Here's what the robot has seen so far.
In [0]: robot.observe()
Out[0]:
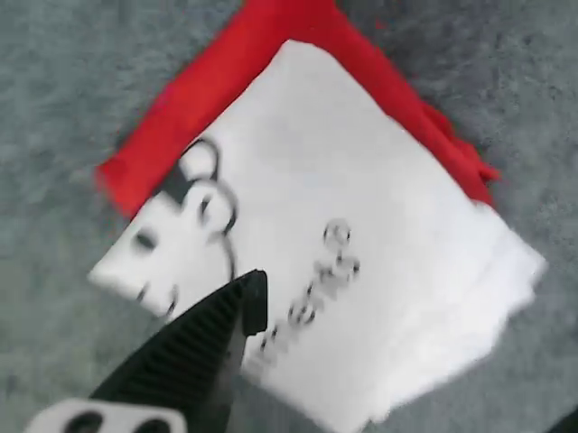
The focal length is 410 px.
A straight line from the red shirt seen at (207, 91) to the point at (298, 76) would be 51 mm long.
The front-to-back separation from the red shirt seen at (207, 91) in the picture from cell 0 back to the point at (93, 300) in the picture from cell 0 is 42 mm.
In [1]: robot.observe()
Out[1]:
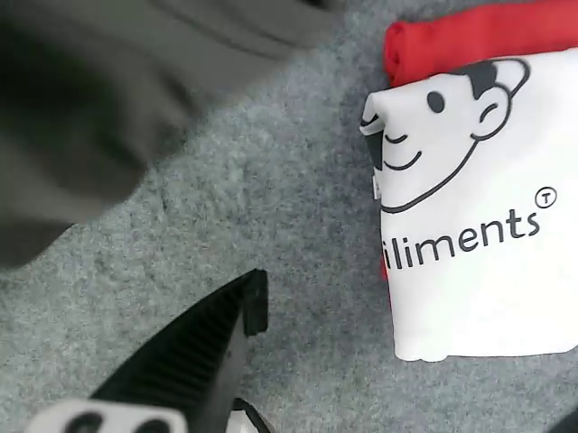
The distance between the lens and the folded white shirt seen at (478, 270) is 226 mm.
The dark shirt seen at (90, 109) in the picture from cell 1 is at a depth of 216 mm.
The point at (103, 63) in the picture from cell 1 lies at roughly 212 mm from the camera.
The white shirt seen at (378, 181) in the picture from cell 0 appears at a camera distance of 179 mm.
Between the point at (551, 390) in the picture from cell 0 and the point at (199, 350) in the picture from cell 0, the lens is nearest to the point at (199, 350) in the picture from cell 0.
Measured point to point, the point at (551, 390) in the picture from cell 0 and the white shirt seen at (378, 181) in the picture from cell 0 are 185 mm apart.
